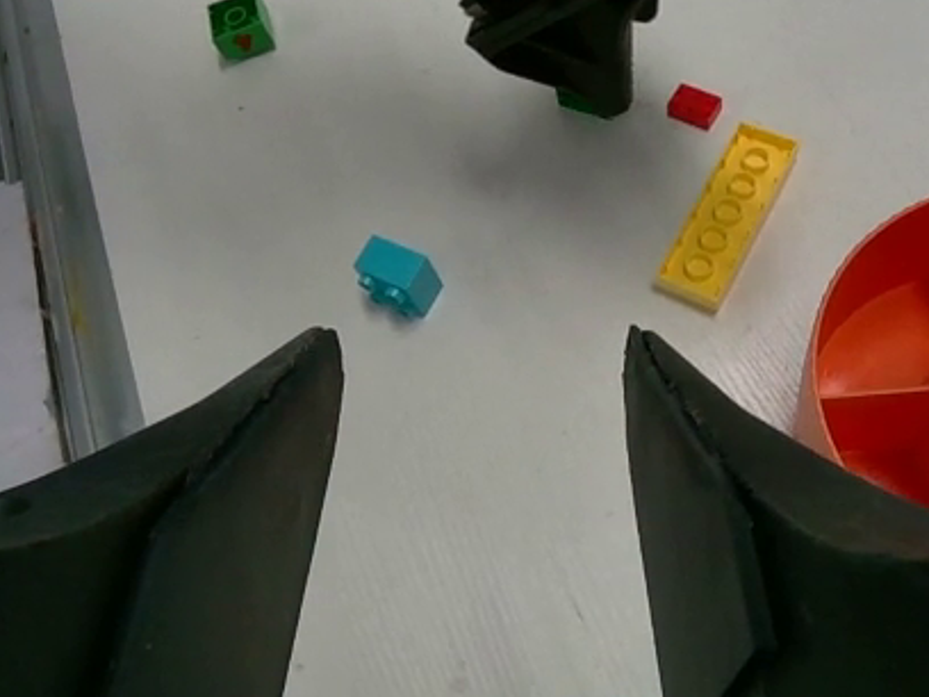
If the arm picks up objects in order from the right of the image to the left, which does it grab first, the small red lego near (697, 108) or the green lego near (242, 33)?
the small red lego
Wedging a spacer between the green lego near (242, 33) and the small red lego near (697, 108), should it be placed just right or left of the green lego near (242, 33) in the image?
right
